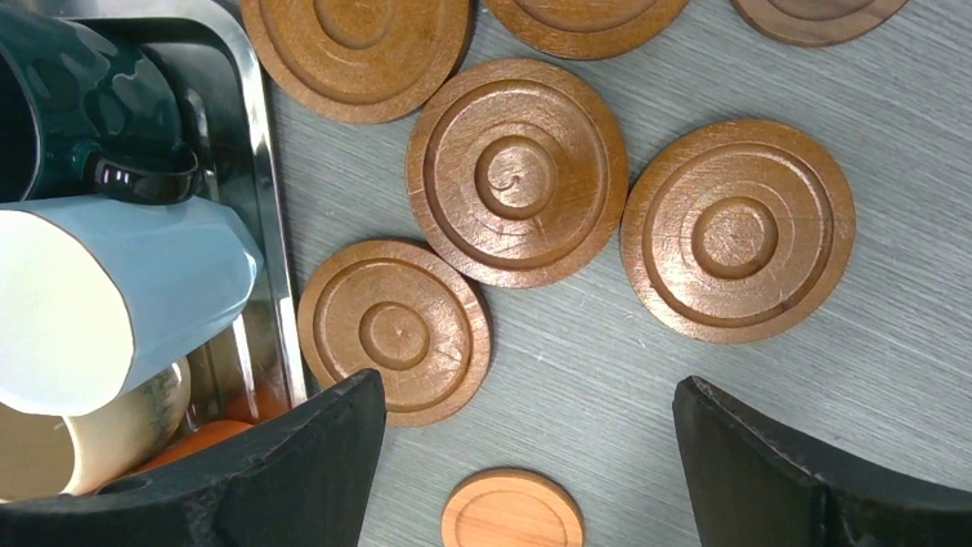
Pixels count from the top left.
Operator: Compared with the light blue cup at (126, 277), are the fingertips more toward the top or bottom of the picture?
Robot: The fingertips are nearer the bottom of the picture than the light blue cup at (126, 277).
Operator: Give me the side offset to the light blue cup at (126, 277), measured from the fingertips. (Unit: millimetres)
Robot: Best guess: 150 millimetres left.
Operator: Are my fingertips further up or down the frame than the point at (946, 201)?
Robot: The fingertips are further down in the frame.
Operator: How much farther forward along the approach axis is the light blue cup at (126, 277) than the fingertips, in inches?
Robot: Close to 2.4 inches.
